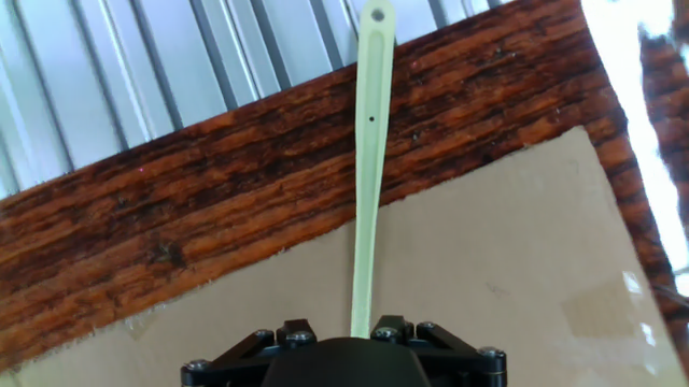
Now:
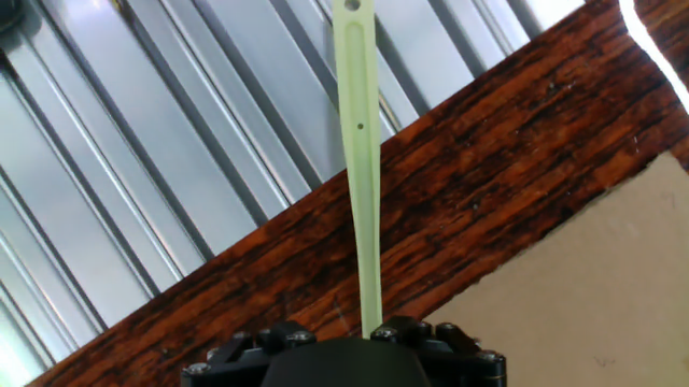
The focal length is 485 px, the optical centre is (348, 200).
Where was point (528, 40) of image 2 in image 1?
[487, 8]
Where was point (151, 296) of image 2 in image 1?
[120, 148]
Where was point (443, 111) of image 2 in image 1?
[406, 49]
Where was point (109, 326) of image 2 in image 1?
[76, 167]
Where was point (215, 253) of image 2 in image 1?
[185, 124]
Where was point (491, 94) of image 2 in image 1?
[448, 45]
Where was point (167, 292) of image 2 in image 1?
[134, 149]
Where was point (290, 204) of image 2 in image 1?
[259, 97]
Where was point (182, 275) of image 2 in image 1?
[151, 137]
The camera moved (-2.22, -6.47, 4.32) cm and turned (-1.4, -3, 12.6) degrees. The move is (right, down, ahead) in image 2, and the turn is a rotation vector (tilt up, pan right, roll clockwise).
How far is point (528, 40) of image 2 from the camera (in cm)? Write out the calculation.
Same point in image 1: (487, 8)
Lens distortion: small
Corrected for the turn = (487, 8) rotated by (1.4, 3, -12.6) degrees = (468, -38)
Disparity in y = -38 - 40 = -78 px
Pixels from centre = -38 - 200 = -238 px
Depth = (focal length * move down - pixels from centre * move ahead) / disparity = (485 * (-6.47) - (-238) * 4.32) / (-78) = (-3137.95 - (-1028.16)) / (-78) = -2109.79 / (-78) = 27.0 cm
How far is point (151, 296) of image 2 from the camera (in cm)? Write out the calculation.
Same point in image 1: (120, 148)
Lens distortion: small
Corrected for the turn = (120, 148) rotated by (1.4, 3, -12.6) degrees = (143, 185)
Disparity in y = 185 - 296 = -111 px
Pixels from centre = 185 - 200 = -15 px
Depth = (focal length * move down - pixels from centre * move ahead) / disparity = (485 * (-6.47) - (-15) * 4.32) / (-111) = (-3137.95 - (-64.8)) / (-111) = -3073.15 / (-111) = 27.7 cm
